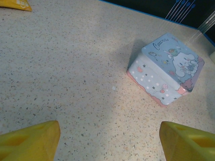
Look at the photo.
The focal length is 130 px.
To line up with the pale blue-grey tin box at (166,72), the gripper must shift right.
